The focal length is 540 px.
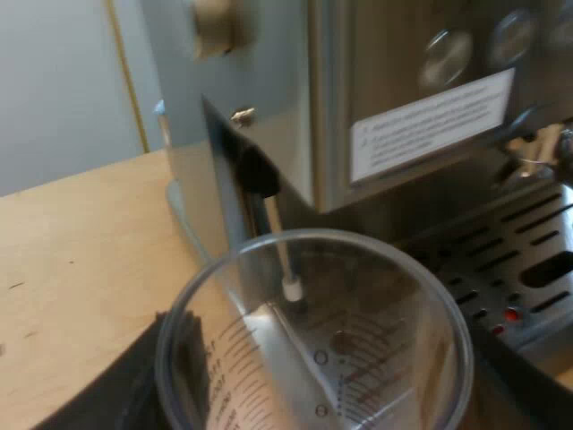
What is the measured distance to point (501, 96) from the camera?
20.4 cm

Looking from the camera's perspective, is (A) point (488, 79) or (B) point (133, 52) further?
(B) point (133, 52)

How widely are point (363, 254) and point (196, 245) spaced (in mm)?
341

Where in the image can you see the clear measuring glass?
(367,340)

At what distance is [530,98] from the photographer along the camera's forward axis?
0.700ft

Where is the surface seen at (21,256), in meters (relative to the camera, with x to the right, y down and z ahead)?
(-0.253, 0.026, 0.508)

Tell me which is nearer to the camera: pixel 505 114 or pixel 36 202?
pixel 505 114

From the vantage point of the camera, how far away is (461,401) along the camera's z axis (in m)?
0.093

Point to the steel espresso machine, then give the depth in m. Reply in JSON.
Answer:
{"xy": [403, 90], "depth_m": 0.179}

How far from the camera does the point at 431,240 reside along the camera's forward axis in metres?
0.424

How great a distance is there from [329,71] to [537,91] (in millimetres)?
97

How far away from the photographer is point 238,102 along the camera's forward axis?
0.775 ft

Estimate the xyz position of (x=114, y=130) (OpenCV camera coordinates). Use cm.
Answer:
(-33.2, -18.2, 101.0)

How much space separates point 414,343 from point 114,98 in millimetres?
960

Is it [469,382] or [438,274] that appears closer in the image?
[469,382]

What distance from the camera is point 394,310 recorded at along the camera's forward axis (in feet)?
0.385

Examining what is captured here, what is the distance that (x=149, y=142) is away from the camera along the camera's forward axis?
1.056 meters

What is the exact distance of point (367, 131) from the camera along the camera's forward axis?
0.597ft

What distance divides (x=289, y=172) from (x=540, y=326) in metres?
0.238
